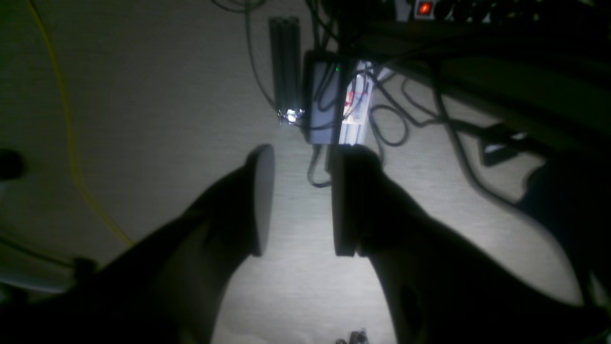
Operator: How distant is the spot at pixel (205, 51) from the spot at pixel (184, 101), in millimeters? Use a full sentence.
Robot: The 3D distance between the spot at pixel (184, 101) and the spot at pixel (205, 51) comes to 151 mm.
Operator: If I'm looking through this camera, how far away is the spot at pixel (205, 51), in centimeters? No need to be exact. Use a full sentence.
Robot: Along the camera's viewing axis, the spot at pixel (205, 51) is 66 cm out.
